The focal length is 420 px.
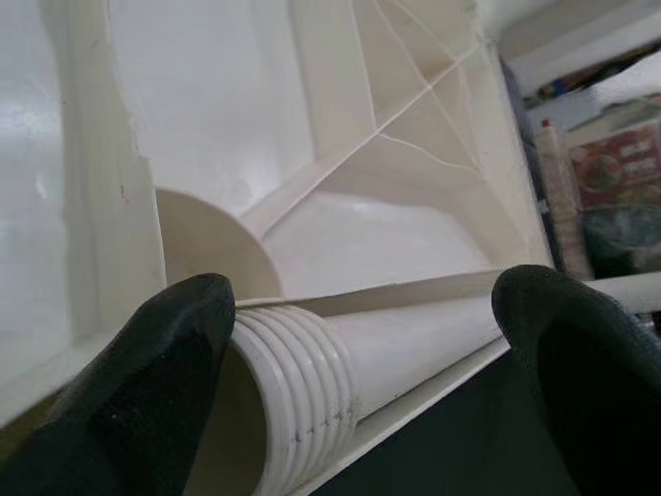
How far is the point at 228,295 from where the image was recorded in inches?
3.44

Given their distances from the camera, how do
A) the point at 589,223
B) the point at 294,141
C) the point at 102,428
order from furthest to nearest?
the point at 589,223, the point at 294,141, the point at 102,428

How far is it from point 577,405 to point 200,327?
0.218 ft

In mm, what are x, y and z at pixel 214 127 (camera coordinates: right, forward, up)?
(-39, 144, 40)

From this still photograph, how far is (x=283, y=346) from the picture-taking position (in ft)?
0.294

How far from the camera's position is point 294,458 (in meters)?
0.083

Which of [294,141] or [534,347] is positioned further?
[294,141]

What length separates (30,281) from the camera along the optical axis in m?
0.100

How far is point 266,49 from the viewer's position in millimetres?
173

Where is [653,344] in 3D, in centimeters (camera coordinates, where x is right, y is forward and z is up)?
(4.9, 6.2, -1.5)

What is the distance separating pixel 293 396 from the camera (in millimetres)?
85

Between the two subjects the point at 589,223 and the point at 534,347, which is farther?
the point at 589,223

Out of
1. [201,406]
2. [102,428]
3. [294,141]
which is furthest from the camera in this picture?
[294,141]

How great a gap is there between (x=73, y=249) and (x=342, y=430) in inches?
3.21

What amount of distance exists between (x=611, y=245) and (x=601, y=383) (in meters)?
1.001

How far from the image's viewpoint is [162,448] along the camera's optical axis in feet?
0.217

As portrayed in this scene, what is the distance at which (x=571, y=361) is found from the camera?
0.232 ft

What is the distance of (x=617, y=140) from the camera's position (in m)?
0.898

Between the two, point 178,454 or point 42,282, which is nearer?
point 178,454

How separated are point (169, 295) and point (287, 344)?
2.7 cm

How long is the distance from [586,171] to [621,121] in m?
0.124

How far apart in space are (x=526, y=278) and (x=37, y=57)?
136mm

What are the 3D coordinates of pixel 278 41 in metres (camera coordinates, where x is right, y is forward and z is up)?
(-0.021, 0.176, 0.085)
